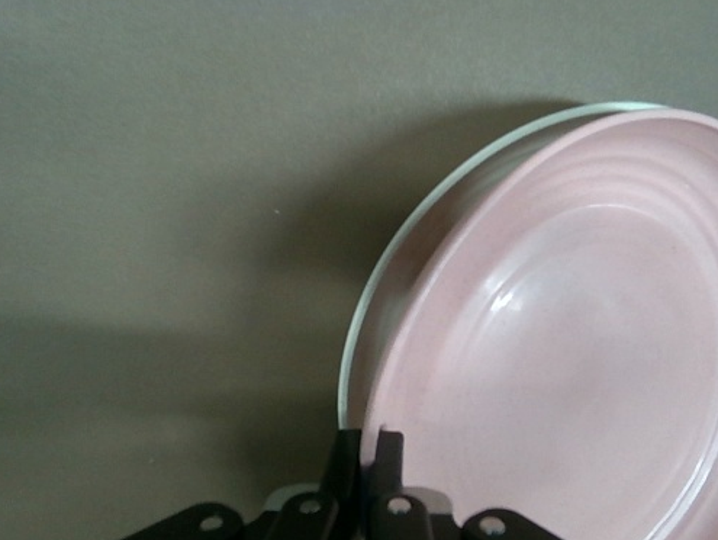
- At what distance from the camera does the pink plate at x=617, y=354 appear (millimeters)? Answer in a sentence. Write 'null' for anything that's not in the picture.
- From the lens, the pink plate at x=617, y=354 is about 192 mm away.
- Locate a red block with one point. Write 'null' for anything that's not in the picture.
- null
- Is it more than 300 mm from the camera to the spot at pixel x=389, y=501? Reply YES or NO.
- NO
